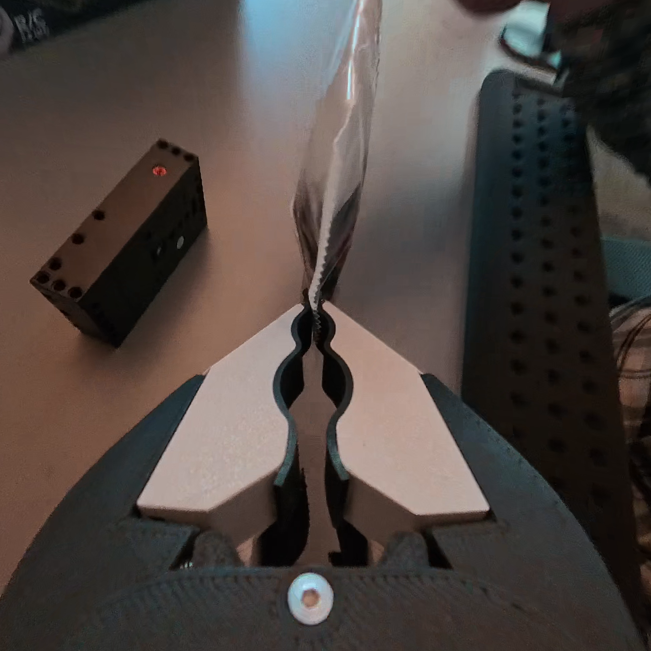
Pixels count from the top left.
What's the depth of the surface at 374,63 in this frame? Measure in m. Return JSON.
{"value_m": 0.125}
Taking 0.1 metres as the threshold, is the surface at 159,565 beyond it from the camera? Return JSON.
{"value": false}
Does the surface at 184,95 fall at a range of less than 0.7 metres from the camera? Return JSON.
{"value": true}
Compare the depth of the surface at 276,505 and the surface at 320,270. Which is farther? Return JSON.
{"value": "surface at 320,270"}
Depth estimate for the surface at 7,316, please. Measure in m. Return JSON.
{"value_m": 0.204}
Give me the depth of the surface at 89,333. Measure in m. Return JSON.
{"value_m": 0.205}
